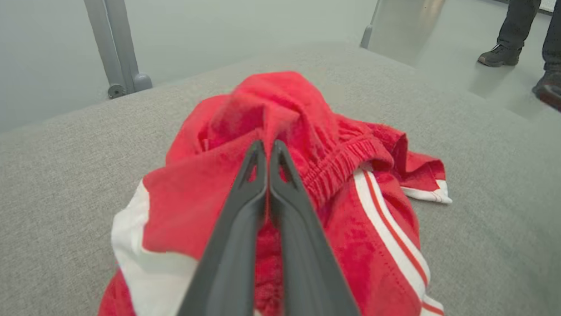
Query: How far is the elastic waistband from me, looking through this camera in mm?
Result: 150 millimetres
